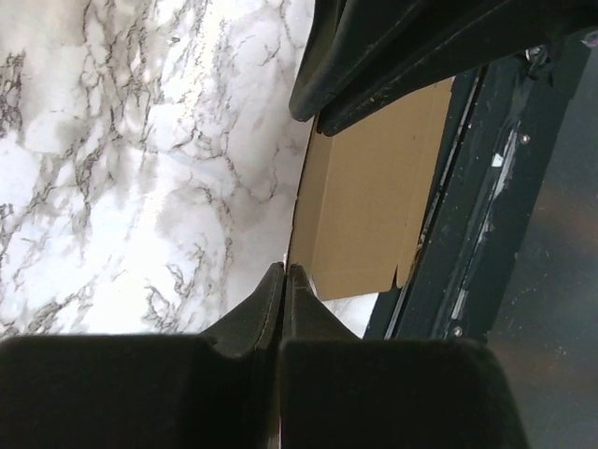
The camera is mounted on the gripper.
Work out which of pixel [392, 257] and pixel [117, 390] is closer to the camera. Pixel [117, 390]
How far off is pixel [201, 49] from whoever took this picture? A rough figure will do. About 33 cm
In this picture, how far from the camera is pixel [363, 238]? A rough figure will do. About 36 cm
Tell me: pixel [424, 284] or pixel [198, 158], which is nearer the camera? Pixel [198, 158]
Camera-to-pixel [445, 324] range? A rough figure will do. About 43 cm
